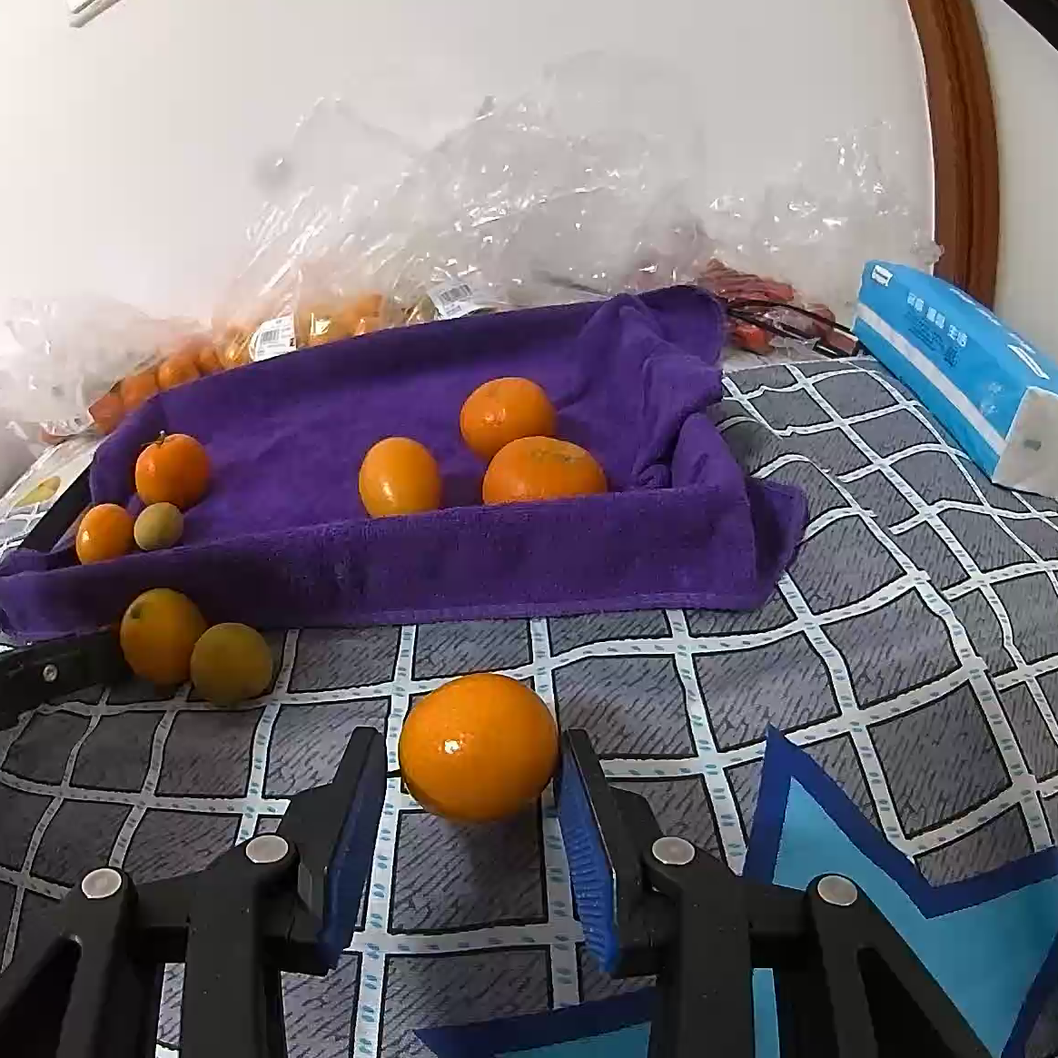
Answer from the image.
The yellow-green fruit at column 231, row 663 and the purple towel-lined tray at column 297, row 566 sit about 3.8 cm from each other.
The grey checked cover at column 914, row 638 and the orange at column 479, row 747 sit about 13.1 cm from each other.
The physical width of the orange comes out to 3.2 cm.
